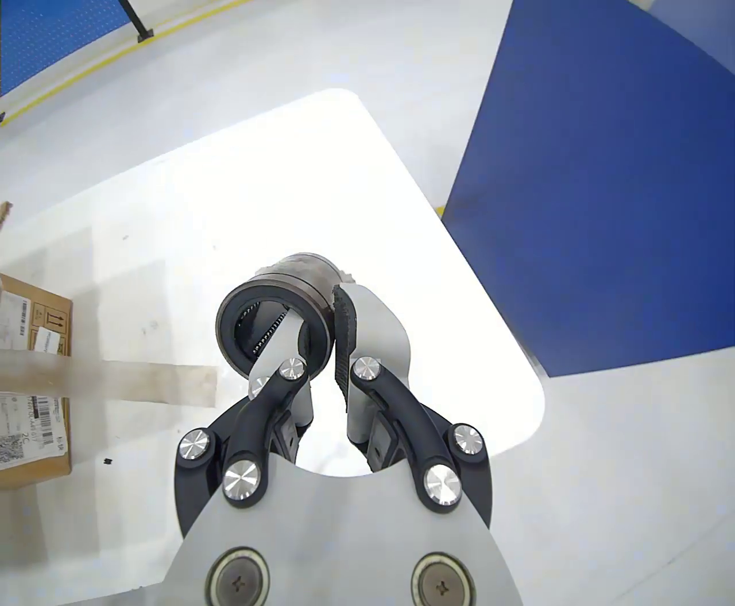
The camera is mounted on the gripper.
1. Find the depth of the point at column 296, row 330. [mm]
About 110 mm
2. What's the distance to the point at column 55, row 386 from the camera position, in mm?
About 313 mm
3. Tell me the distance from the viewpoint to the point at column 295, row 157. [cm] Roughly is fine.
About 44 cm
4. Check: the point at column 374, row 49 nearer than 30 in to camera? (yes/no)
No
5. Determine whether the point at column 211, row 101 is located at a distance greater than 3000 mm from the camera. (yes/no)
No
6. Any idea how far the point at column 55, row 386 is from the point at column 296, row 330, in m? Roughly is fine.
About 0.40 m
